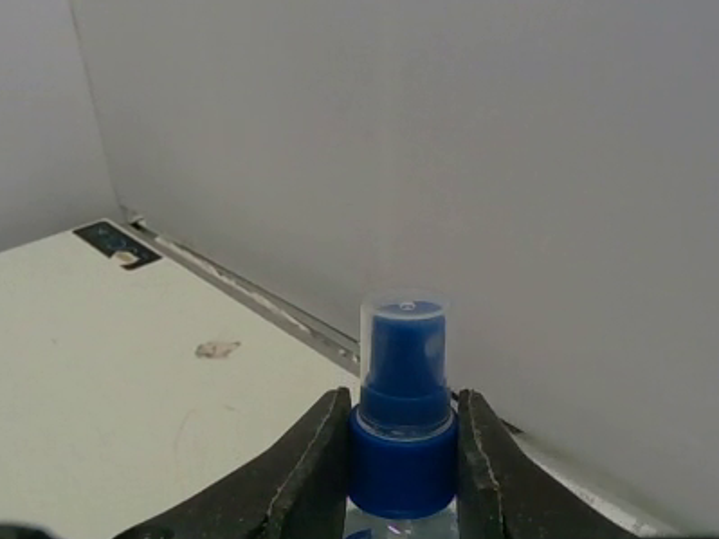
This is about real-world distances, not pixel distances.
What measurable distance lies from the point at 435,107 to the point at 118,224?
0.414 metres

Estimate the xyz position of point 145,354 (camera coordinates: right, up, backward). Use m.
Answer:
(-0.156, -0.063, -0.533)

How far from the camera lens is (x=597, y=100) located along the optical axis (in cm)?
34.7

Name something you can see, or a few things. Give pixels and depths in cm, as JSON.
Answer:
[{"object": "bottle", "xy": [402, 361], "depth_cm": 12.5}]

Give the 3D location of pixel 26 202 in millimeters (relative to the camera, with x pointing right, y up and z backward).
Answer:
(-321, 63, -725)

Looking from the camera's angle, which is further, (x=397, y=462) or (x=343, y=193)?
(x=343, y=193)

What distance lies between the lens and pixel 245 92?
0.561 m

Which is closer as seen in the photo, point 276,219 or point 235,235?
point 276,219

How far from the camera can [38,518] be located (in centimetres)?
39.7

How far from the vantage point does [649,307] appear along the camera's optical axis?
0.365 m

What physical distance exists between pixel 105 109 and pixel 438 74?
1.405 feet

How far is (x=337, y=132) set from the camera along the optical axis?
501mm

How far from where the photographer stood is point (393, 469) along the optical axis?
126 mm

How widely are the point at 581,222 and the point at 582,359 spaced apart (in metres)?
0.087

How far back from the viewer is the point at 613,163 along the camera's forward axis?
1.157 ft

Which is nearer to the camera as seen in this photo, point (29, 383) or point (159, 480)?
point (159, 480)

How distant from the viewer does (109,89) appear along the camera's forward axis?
2.319ft

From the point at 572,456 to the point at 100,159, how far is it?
56.4 centimetres
